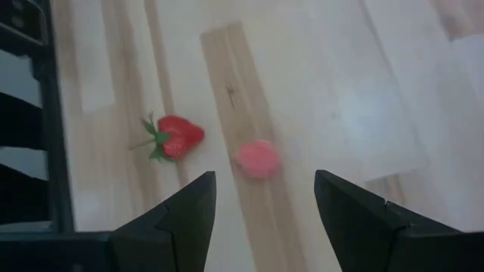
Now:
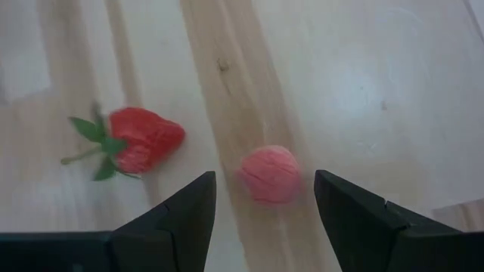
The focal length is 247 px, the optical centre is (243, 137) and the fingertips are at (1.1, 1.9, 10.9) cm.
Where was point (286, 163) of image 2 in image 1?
[269, 151]
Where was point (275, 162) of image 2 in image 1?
[262, 150]
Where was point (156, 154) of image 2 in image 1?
[186, 145]
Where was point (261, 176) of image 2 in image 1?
[253, 160]
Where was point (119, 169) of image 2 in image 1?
[164, 154]
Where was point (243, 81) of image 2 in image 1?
[243, 100]
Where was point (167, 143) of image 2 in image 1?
[194, 138]
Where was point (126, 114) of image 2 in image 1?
[170, 117]
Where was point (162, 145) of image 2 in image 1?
[191, 140]
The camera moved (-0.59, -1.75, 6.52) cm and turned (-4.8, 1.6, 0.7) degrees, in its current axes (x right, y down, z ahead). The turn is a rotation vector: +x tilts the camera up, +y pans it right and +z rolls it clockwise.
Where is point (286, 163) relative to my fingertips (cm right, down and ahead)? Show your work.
Same point in image 1: (269, 151)
Lens distortion: small
Corrected for the turn = (269, 151) rotated by (4.8, -1.6, -0.7) degrees = (262, 130)
Parallax in y = 130 - 163 = -33 px
Pixels from centre = 130 - 137 = -7 px
Depth = (focal length · move down - pixels from centre · move ahead) / parallax = (247 · (-1.75) - (-7) · 6.52) / (-33) = (-432.25 - (-45.64)) / (-33) = -386.61 / (-33) = 11.7 cm
Right of the camera = (x - centre x) · depth / focal length = (286 - 243) · 11.7 / 247 = 2.0 cm
Down from the camera = (y - centre y) · depth / focal length = (163 - 137) · 11.7 / 247 = 1.2 cm
From the fingertips = (right, down, depth) - fingertips = (2.0, 1.2, 11.7) - (1.1, 1.9, 10.9) = (0.9, -0.7, 0.8) cm
Would closing now pinch that exact spot? maybe
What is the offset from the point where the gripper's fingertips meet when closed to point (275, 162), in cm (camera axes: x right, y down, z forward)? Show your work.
Same point in image 1: (262, 150)
Lens distortion: small
Corrected for the turn = (262, 150) rotated by (4.8, -1.6, -0.7) degrees = (255, 129)
Parallax in y = 129 - 162 = -33 px
Pixels from centre = 129 - 137 = -8 px
Depth = (focal length · move down - pixels from centre · move ahead) / parallax = (247 · (-1.75) - (-8) · 6.52) / (-33) = (-432.25 - (-52.16)) / (-33) = -380.09 / (-33) = 11.5 cm
Right of the camera = (x - centre x) · depth / focal length = (275 - 243) · 11.5 / 247 = 1.5 cm
Down from the camera = (y - centre y) · depth / focal length = (162 - 137) · 11.5 / 247 = 1.2 cm
From the fingertips = (right, down, depth) - fingertips = (1.5, 1.2, 11.5) - (1.1, 1.9, 10.9) = (0.4, -0.7, 0.6) cm
Would closing now pinch that exact spot? maybe
